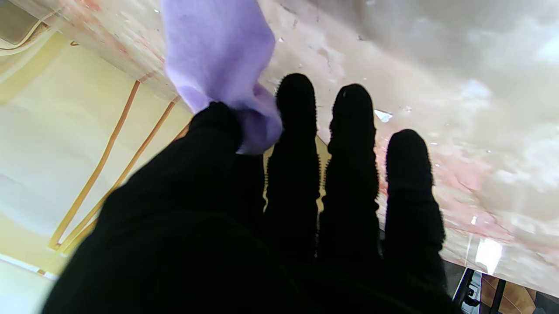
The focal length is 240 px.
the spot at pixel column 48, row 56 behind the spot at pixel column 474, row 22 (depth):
0.476 m
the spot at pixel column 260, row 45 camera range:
0.095 m
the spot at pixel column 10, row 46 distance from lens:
0.536 m
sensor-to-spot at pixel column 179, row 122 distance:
0.594 m
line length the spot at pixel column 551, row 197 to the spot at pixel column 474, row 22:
0.140 m
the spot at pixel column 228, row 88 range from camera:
0.096 m
